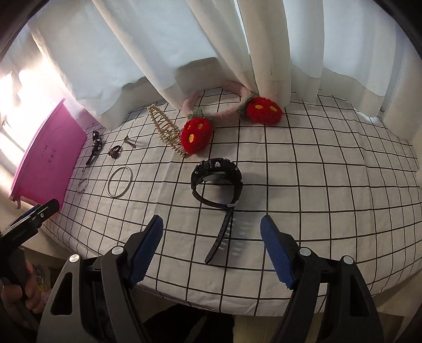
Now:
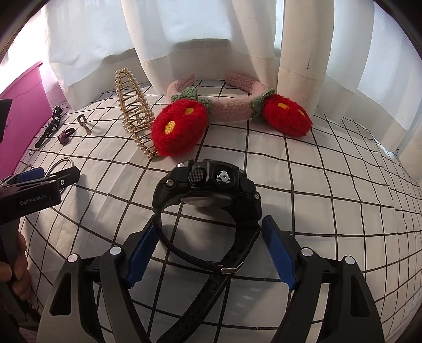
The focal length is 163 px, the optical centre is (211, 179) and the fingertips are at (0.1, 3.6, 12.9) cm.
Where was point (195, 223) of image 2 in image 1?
[213, 186]
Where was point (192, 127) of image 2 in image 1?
[204, 135]
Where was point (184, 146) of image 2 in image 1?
[202, 146]
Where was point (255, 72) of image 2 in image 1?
[240, 81]
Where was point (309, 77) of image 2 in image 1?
[275, 80]
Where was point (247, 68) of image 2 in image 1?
[234, 78]
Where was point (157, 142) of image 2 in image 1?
[186, 148]
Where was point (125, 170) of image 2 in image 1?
[170, 166]
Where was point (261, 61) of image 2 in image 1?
[241, 74]
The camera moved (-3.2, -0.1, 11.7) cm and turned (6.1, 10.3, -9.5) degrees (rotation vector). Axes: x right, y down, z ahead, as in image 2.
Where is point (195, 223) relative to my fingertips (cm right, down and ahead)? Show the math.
In image 1: (213, 186)
Lens distortion: too large to triangulate
Depth ~ 12.3 cm
Right of the camera = (x - centre x) * depth / focal length = (195 - 211) * 12.3 / 163 = -1.2 cm
Down from the camera = (y - centre y) * depth / focal length = (223 - 179) * 12.3 / 163 = 3.3 cm
Offset = (right, down, depth) - fingertips = (-1.2, 3.3, 12.3) - (0.1, 3.6, 12.9) = (-1.3, -0.3, -0.6) cm
Would the fingertips close on that exact spot? yes
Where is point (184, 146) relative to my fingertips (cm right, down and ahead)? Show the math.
In image 1: (202, 146)
Lens distortion: small
Without the rotation = (202, 146) rotated by (-6.1, -10.3, 9.5) degrees = (177, 160)
Parallax in y = 160 - 146 = 14 px
Pixels from centre = 160 - 179 = -19 px
Depth = (focal length * move down - pixels from centre * move ahead) / parallax = (163 * (-0.1) - (-19) * 11.7) / 14 = (-16.3 - (-222.3)) / 14 = 206 / 14 = 14.7 cm
Right of the camera = (x - centre x) * depth / focal length = (184 - 211) * 14.7 / 163 = -2.4 cm
Down from the camera = (y - centre y) * depth / focal length = (146 - 179) * 14.7 / 163 = -3.0 cm
Offset = (right, down, depth) - fingertips = (-2.4, -3.0, 14.7) - (0.1, 3.6, 12.9) = (-2.5, -6.6, 1.8) cm
Would the fingertips close on that exact spot? no
